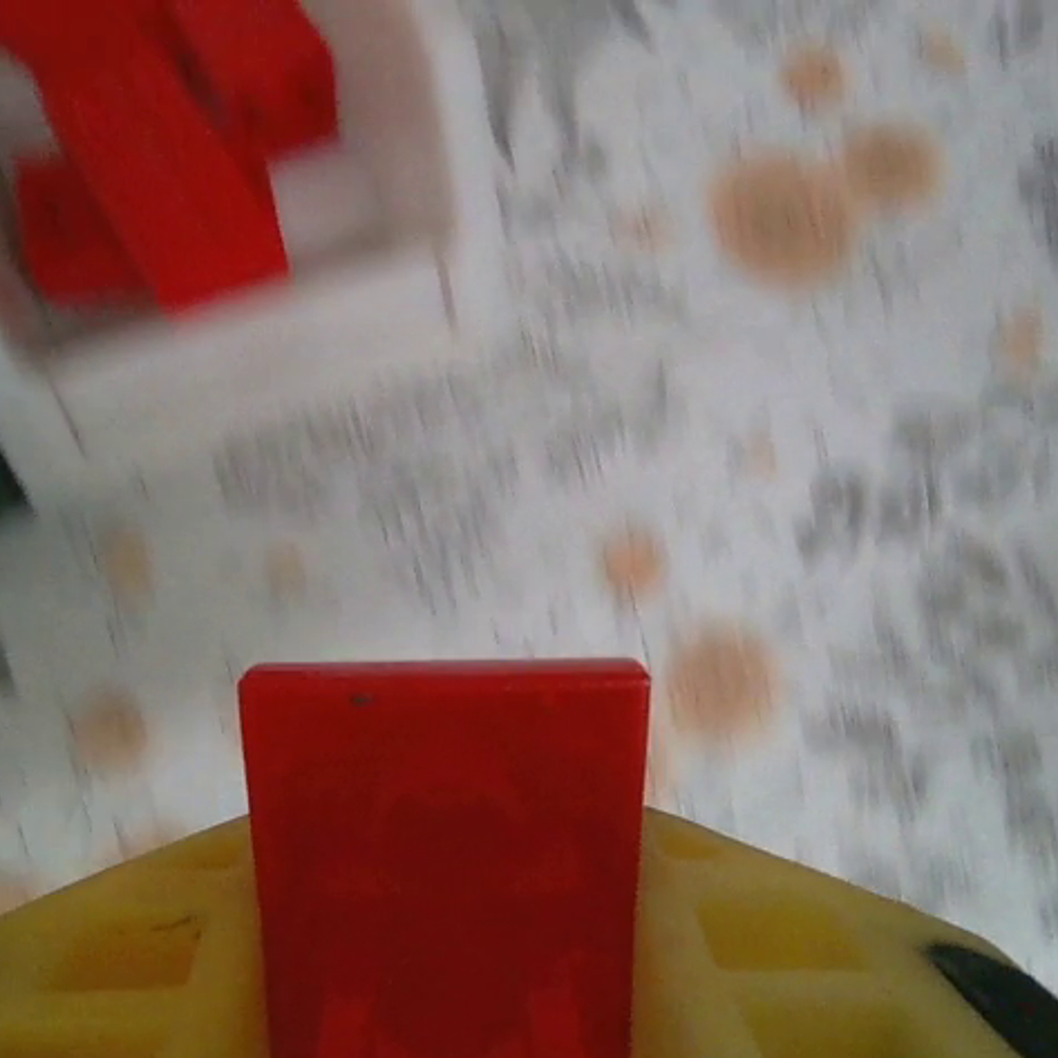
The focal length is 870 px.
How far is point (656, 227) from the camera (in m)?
0.258
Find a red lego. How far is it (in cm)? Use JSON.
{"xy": [444, 815], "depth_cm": 6.7}
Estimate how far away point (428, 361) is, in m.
0.211
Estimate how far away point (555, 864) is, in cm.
6.7
